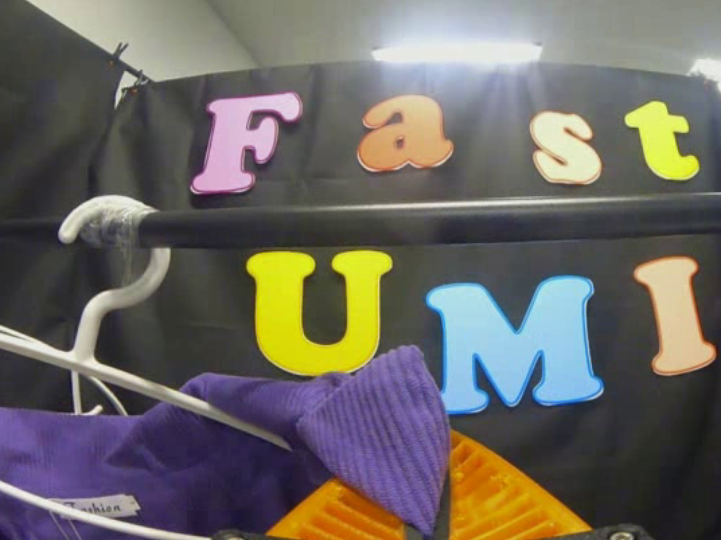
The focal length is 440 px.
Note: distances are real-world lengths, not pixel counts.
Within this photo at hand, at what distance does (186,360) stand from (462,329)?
2.011ft

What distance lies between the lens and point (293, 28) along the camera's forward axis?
2.405m

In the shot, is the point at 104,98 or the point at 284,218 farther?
the point at 104,98

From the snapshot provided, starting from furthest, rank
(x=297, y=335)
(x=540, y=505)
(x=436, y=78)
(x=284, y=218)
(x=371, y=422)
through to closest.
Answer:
(x=436, y=78) > (x=297, y=335) > (x=284, y=218) > (x=371, y=422) > (x=540, y=505)

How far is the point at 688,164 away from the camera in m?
0.842

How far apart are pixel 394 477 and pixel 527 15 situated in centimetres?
286.3

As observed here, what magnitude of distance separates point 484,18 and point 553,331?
2387 mm

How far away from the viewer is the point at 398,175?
982 millimetres

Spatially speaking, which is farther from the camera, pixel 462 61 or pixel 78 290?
pixel 462 61

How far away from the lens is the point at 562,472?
70.8cm

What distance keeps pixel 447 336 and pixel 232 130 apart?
2.655ft

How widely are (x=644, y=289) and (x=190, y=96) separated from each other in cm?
135.9

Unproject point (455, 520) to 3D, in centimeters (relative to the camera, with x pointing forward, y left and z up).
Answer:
(8.6, -2.0, -7.0)

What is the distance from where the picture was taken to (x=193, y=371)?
2.930ft

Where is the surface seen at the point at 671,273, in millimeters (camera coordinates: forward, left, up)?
(782, -693, -26)

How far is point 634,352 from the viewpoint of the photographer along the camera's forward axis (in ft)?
2.481

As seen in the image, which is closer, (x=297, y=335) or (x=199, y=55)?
(x=297, y=335)

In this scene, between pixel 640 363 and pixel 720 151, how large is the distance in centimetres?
73.3

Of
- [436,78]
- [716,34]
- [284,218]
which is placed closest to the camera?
[284,218]

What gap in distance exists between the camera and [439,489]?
0.327 ft

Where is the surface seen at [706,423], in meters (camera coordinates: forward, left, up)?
(0.677, -0.752, -0.429)

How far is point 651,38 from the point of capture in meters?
1.980

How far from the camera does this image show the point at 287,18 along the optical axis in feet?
7.453
